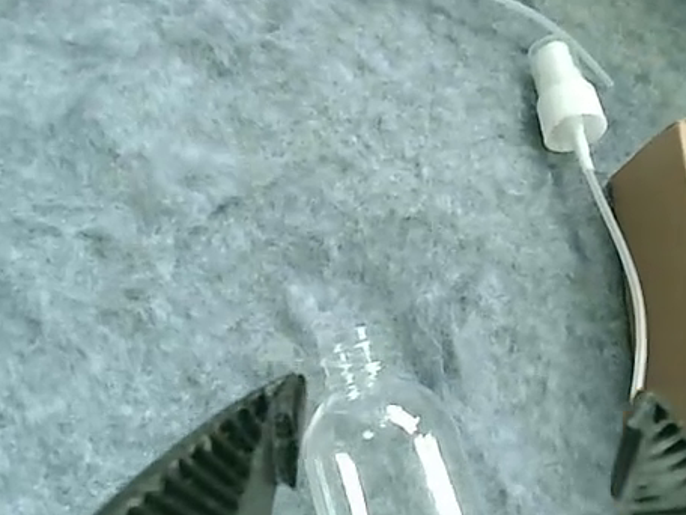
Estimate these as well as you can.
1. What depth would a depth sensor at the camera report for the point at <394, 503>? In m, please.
0.194
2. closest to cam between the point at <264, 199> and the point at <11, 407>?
point at <11, 407>
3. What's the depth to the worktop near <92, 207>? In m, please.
0.205
